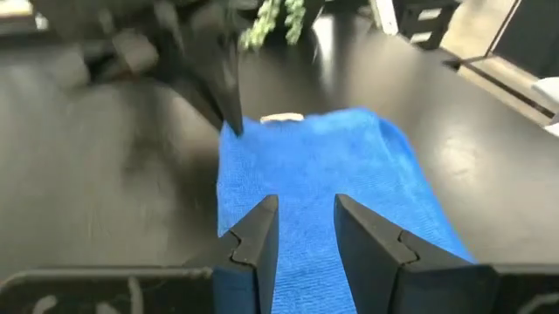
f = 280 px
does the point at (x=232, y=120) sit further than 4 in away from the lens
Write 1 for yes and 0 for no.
1
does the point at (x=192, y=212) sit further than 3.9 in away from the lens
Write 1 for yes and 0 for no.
1
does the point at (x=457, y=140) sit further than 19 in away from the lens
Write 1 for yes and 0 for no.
0
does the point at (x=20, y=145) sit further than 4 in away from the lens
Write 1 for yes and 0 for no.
1
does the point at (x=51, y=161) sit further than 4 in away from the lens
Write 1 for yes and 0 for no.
1
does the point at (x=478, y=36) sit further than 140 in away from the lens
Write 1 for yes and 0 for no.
0
